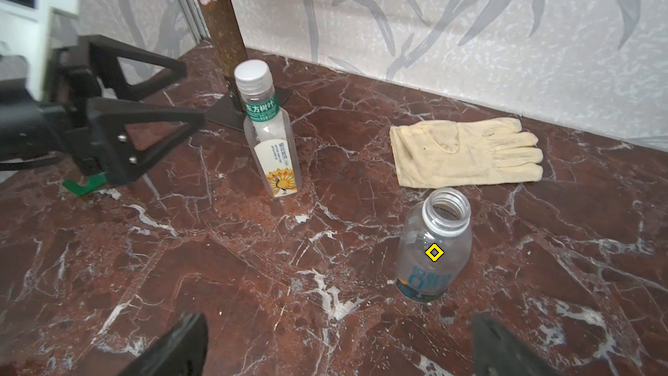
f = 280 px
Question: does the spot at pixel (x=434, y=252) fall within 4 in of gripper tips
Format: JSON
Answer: {"answer": false}

